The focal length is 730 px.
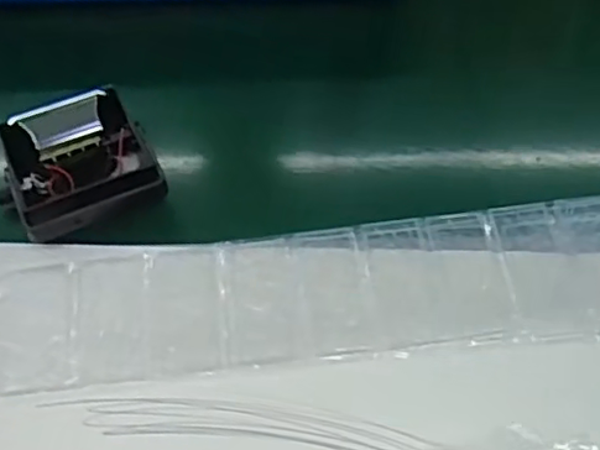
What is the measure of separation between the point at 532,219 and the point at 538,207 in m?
0.012

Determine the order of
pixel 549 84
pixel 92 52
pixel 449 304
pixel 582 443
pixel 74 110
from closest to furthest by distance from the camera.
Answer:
pixel 582 443 < pixel 449 304 < pixel 74 110 < pixel 92 52 < pixel 549 84

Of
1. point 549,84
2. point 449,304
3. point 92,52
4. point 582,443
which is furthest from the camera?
point 549,84

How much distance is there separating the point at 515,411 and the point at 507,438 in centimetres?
1.9

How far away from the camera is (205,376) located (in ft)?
1.415

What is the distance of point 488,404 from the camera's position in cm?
42.0

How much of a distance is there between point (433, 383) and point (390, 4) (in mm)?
574

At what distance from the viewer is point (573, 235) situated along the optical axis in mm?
480

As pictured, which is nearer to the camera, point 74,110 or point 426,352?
point 426,352

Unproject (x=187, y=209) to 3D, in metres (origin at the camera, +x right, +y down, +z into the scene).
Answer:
(-0.144, -0.020, 0.942)

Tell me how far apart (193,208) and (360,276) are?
0.514 metres

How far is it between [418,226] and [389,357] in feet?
0.313

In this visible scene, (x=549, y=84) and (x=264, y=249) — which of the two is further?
(x=549, y=84)

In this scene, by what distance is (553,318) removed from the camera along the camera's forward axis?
44.9 centimetres

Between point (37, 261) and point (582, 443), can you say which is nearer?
point (582, 443)

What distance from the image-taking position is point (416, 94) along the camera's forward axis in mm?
938

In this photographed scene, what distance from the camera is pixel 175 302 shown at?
45.5 centimetres

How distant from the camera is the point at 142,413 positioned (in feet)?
1.384

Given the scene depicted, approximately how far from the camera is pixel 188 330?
0.446m

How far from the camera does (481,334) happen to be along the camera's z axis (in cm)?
44.6

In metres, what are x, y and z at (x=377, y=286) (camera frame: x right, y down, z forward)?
(0.050, 0.039, 0.461)

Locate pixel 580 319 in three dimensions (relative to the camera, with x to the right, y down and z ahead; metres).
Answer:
(0.176, 0.059, 0.449)

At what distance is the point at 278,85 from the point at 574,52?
358mm
